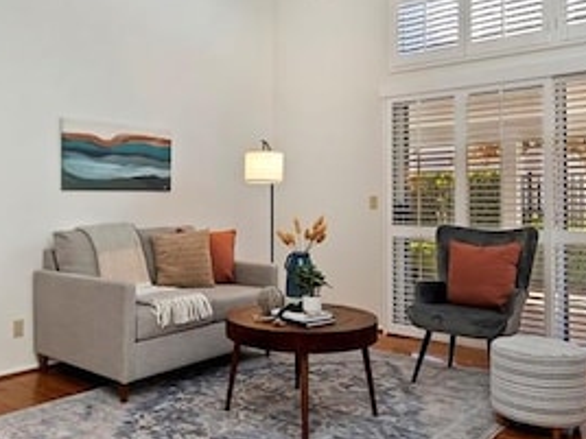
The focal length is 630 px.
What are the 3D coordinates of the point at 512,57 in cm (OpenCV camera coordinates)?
(156, -118, 480)

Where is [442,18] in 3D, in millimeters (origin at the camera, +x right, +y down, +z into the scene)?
(1137, -1583, 5095)

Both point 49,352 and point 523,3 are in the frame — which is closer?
point 49,352

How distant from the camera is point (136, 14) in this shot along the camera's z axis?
4751mm

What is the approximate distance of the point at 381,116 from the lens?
5374 millimetres

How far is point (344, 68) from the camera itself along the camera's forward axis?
18.4 feet

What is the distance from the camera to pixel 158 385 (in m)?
3.72

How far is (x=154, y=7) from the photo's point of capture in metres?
4.89

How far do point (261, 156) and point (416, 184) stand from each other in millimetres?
1276

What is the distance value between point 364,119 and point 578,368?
9.55 feet

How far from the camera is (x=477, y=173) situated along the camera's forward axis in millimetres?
4929

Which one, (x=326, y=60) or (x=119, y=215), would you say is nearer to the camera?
(x=119, y=215)

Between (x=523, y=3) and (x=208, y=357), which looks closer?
(x=208, y=357)

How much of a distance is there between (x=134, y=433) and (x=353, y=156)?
10.8 ft

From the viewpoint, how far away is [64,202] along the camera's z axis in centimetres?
420

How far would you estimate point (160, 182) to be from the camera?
491 cm

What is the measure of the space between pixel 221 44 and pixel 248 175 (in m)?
1.37

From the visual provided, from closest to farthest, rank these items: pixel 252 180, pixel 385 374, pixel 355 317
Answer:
pixel 355 317, pixel 385 374, pixel 252 180

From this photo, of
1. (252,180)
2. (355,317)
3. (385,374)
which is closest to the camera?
(355,317)

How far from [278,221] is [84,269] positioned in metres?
2.45

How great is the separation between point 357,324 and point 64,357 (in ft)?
6.00

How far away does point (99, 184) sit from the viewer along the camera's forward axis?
442 cm

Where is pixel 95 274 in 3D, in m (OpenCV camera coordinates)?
(-1.29, 0.35, 3.92)
